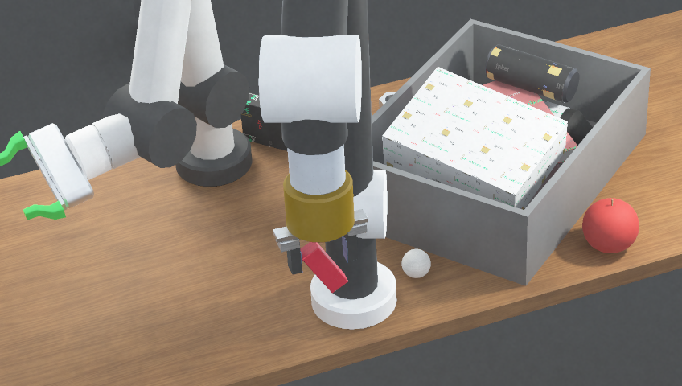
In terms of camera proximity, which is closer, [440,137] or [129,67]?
[440,137]

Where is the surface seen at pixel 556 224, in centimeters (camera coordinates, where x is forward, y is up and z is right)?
(228.9, -4.4, 29.8)

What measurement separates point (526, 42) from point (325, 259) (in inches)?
33.60

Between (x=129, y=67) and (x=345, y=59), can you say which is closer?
(x=345, y=59)

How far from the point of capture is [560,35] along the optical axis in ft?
13.990

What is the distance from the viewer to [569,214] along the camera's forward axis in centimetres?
232.2

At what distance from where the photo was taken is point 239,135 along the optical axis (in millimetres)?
2506

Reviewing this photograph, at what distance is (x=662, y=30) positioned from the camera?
2746mm

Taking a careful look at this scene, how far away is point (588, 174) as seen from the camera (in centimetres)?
234.0

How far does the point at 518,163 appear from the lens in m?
2.268

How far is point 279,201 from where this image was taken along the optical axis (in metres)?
2.429

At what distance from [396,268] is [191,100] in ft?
1.266

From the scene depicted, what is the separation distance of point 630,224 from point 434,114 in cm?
31.3

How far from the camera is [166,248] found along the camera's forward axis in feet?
7.729

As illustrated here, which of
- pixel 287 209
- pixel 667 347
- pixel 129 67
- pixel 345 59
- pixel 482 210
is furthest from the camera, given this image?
pixel 129 67

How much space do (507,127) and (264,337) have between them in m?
0.451

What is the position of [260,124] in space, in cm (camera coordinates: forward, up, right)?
(251.9, 10.4, -12.1)
